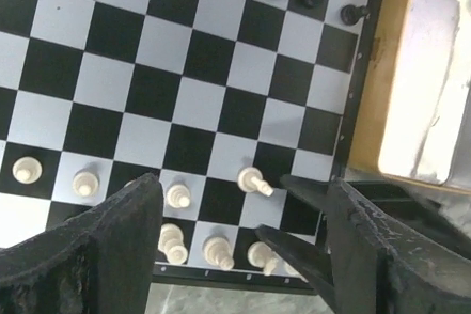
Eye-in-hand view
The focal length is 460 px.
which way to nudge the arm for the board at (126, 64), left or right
Left.
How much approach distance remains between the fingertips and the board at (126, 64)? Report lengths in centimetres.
13.7 cm.
